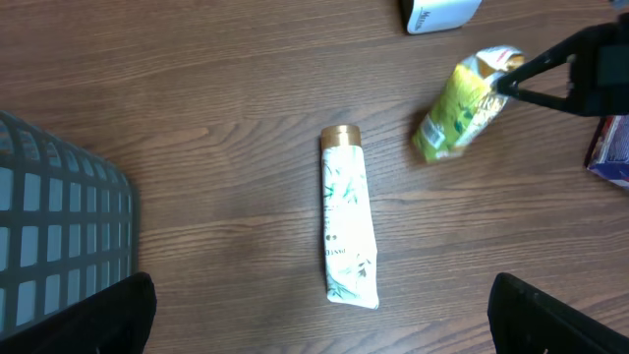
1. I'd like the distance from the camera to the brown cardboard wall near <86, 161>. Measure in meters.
No brown cardboard wall in view
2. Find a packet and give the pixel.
<460, 116>
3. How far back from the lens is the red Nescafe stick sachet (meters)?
Not visible
